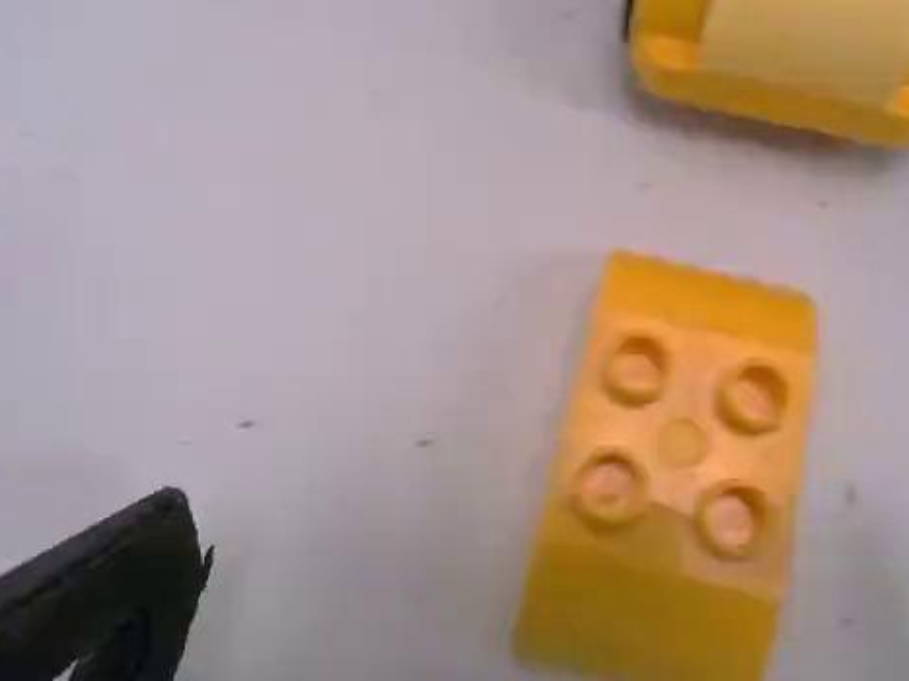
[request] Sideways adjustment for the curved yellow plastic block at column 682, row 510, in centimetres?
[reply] That's 1.4 cm right.
